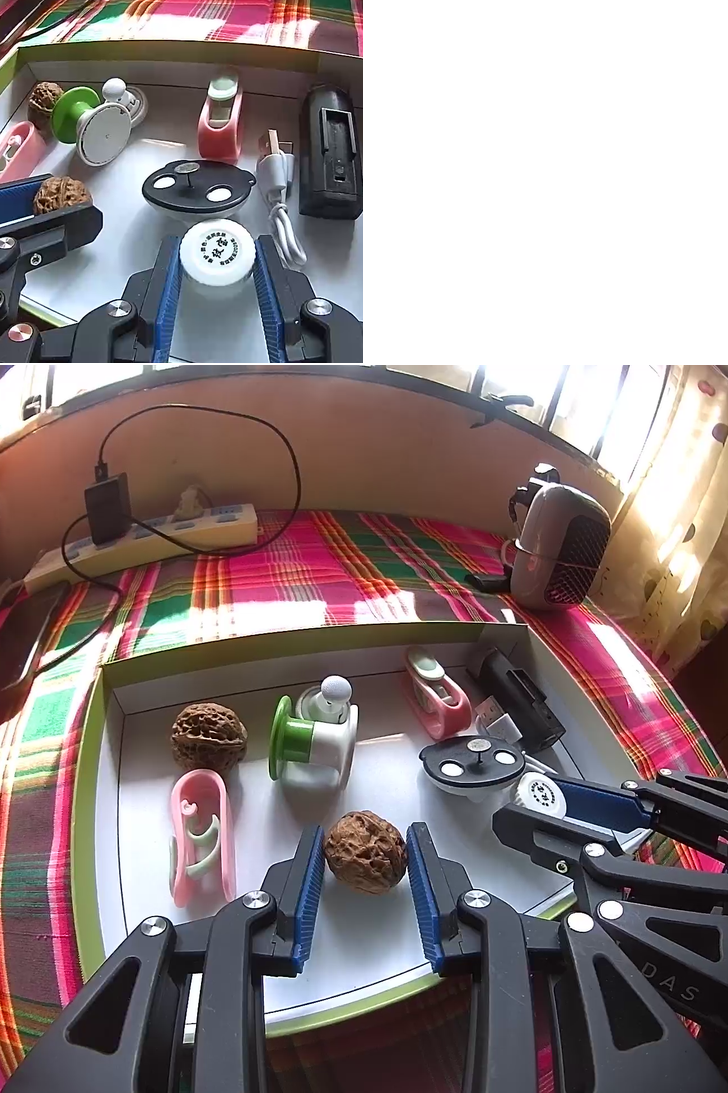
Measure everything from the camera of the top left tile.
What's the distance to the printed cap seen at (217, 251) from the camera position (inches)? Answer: I'd say 4.4 in.
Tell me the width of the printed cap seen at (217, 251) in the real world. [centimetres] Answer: Around 2.6 cm across.
